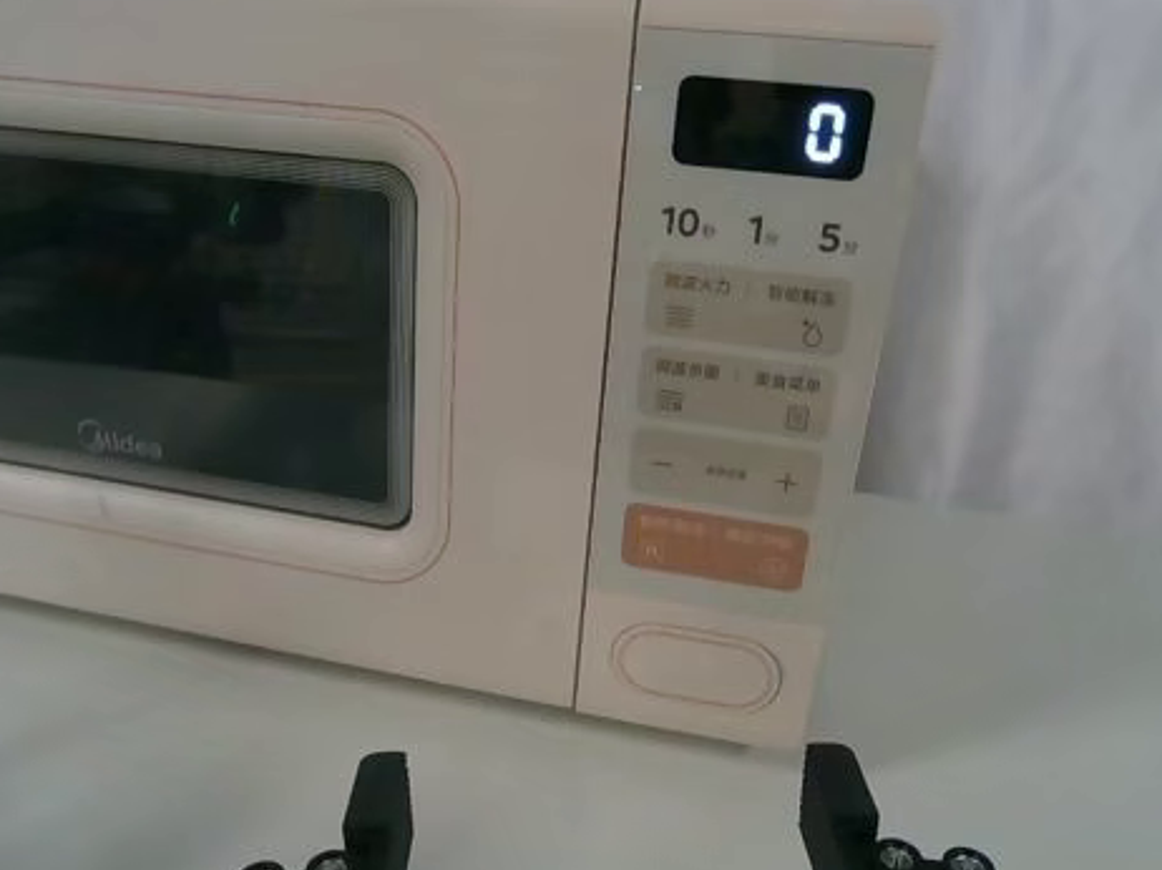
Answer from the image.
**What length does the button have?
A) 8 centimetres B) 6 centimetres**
B) 6 centimetres

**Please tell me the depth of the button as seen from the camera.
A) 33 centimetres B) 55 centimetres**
A) 33 centimetres

